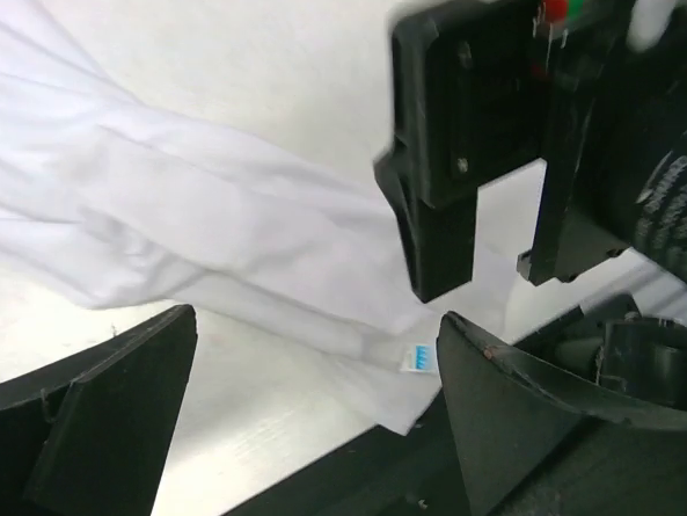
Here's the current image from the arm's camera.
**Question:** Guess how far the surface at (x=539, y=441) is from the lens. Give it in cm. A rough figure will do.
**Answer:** approximately 8 cm

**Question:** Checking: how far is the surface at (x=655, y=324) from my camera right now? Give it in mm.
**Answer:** approximately 320 mm

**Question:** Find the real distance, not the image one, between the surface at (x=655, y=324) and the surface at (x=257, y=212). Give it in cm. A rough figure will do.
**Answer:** approximately 31 cm

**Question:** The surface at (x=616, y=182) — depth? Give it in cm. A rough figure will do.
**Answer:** approximately 13 cm

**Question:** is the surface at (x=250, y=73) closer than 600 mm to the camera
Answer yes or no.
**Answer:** yes

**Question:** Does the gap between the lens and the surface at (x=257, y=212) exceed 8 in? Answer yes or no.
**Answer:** yes

